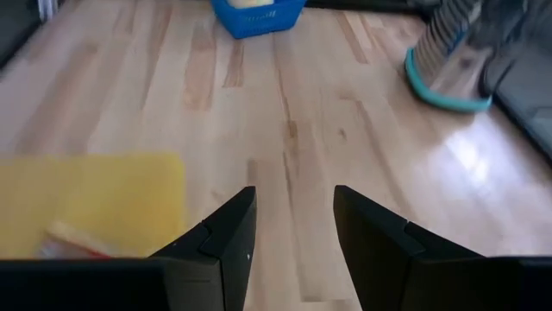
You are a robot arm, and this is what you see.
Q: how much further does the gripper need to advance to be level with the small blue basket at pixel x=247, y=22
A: The along-axis distance from the fingertips to the small blue basket at pixel x=247, y=22 works out to 41.8cm.
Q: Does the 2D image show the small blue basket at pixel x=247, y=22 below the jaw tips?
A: No.
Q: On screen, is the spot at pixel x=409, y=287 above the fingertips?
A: No.
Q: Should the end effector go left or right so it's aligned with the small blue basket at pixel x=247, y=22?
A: Measured against the claw, the small blue basket at pixel x=247, y=22 lies left.
